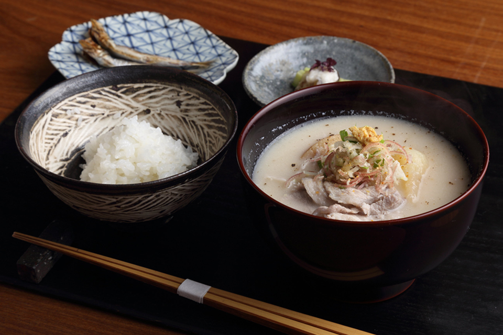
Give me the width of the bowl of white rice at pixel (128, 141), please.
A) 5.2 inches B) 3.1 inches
A) 5.2 inches
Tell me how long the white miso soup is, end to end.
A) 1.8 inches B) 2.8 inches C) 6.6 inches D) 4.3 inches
D) 4.3 inches
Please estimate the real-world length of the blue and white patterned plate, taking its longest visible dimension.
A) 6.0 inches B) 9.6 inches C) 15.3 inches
A) 6.0 inches
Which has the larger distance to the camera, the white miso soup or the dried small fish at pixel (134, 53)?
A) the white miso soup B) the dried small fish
B) the dried small fish
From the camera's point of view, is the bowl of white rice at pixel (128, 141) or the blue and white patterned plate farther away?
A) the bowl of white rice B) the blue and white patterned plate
B) the blue and white patterned plate
